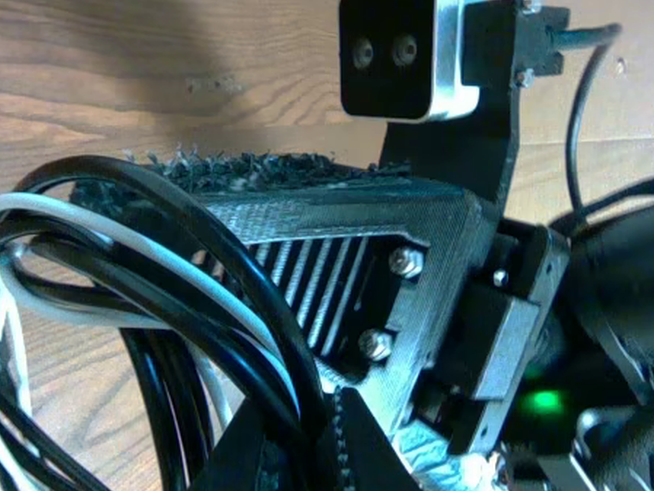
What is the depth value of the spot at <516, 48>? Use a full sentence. Seen from the camera, the spot at <516, 48> lies at a depth of 0.129 m.
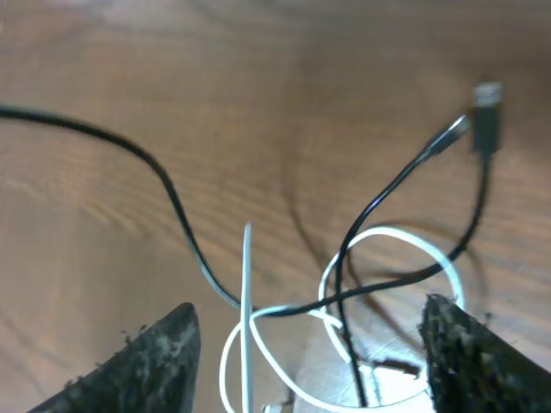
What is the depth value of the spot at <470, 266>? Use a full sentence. Seen from the camera, the spot at <470, 266> lies at a depth of 0.214 m.
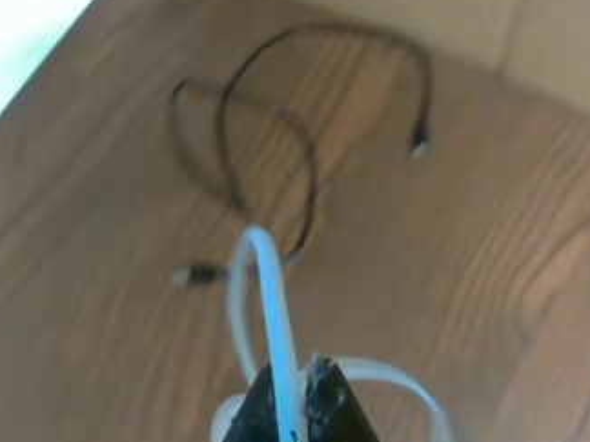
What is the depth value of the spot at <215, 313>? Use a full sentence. Seen from the camera, the spot at <215, 313> lies at a depth of 0.485 m.
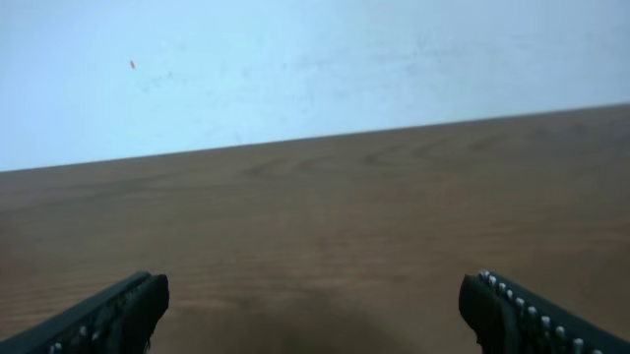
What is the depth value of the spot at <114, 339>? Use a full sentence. Seen from the camera, the spot at <114, 339> lies at a depth of 0.074 m.
